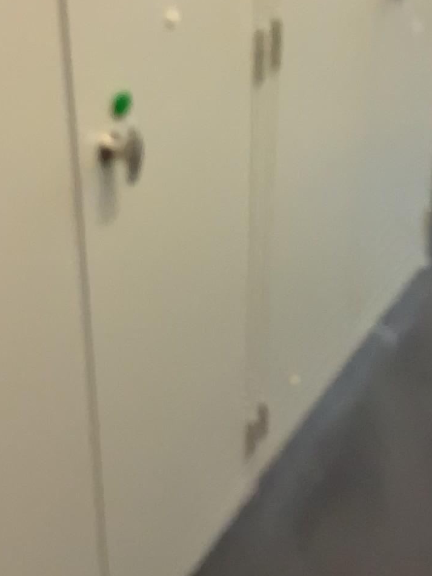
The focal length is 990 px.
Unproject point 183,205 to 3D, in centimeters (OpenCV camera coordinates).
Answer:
(-5, -12, 148)

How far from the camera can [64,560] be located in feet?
4.88

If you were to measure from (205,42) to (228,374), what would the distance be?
0.67 m

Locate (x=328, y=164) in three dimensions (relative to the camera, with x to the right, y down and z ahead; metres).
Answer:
(0.22, -0.24, 1.95)

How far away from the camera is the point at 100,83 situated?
1.19 m

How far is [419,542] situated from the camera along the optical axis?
1969 mm

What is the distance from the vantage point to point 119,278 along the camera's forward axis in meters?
1.44

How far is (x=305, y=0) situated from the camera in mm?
1666

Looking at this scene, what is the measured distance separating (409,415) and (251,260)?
27.6 inches

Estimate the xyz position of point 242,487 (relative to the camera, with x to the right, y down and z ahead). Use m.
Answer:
(0.05, 0.40, 2.05)

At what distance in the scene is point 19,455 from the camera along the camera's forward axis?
1.30 m

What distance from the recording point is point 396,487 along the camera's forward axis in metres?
2.09

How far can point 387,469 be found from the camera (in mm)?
2133

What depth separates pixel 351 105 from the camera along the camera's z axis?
1968 mm
